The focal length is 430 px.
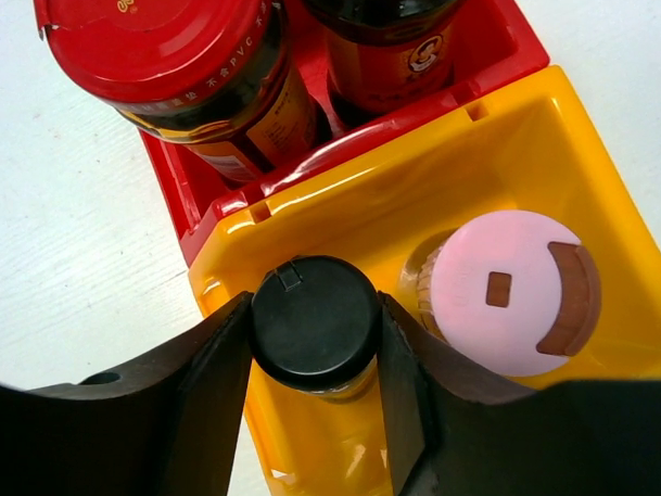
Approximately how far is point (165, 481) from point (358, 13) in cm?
12.9

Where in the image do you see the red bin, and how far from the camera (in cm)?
(183, 191), 21.1 cm

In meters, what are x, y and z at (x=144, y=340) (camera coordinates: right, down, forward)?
(-0.108, 0.054, 0.247)

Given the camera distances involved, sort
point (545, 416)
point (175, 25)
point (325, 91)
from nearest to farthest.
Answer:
1. point (545, 416)
2. point (175, 25)
3. point (325, 91)

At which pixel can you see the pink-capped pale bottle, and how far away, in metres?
[517,291], 0.115 metres

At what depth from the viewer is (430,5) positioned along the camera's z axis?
0.13 m

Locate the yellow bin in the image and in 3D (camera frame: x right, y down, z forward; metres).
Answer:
[508,131], at (0.072, -0.047, 0.171)

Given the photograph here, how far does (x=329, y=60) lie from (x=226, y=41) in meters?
0.08

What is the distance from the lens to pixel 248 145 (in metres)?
0.16

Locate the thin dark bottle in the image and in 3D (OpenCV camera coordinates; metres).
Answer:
(316, 328), at (-0.004, 0.024, 0.125)

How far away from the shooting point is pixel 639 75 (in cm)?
22.6

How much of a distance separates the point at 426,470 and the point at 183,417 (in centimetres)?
4.5

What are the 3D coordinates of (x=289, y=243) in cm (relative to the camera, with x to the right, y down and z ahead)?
(-1.9, -0.2, 19.8)

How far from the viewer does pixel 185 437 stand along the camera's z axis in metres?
0.08

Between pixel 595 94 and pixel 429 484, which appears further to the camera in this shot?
pixel 595 94

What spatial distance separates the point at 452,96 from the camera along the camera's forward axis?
0.16m

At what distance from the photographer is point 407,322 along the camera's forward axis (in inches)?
4.50

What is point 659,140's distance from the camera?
0.722 feet

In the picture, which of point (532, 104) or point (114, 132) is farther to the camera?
point (114, 132)

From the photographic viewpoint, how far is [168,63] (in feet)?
0.37

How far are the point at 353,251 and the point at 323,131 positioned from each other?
6.4 centimetres
